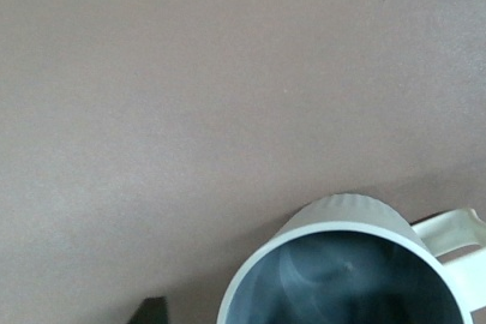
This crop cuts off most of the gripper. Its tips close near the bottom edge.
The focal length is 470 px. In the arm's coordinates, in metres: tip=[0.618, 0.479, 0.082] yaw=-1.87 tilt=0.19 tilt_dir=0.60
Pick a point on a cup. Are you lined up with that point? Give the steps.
Cup: at (322, 315)
Spot straight below the gripper: (296, 275)
Error right in the image ≈ 0.013 m
Error up in the image ≈ -0.017 m
Image right, in the arm's axes = (cos(yaw), sin(yaw)) = (cos(-1.87), sin(-1.87)) = (-0.295, -0.956)
Image up, in the arm's axes = (-sin(yaw), cos(yaw)) = (0.956, -0.295)
Move = error right * image right + error up * image up = 0.013 * (-0.295, -0.956) + (-0.017) * (0.956, -0.295) = (-0.020, -0.007) m
Target = tip + move = (0.618, 0.479) + (-0.020, -0.007) = (0.598, 0.472) m
Length of the move = sqrt((-0.020)^2 + (-0.007)^2) = 0.021 m
Lined up (within 0.02 m)? 0.021 >= 0.02, so no
